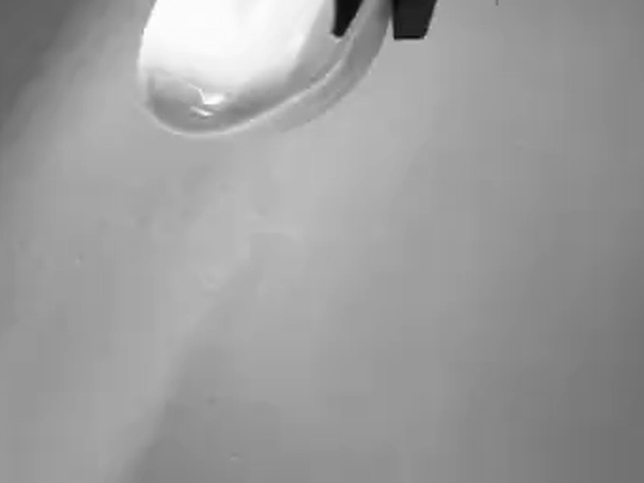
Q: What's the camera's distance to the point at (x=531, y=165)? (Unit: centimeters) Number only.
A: 37.0
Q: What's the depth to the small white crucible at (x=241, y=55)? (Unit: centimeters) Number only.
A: 15.1
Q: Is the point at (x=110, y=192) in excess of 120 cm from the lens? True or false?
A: False.
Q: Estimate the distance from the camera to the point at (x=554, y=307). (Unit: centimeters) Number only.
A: 33.5
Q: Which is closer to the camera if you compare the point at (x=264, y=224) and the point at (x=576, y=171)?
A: point at (x=576, y=171)
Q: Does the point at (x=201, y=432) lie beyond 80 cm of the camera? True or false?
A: False.
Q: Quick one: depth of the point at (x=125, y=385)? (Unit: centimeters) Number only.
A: 42.0
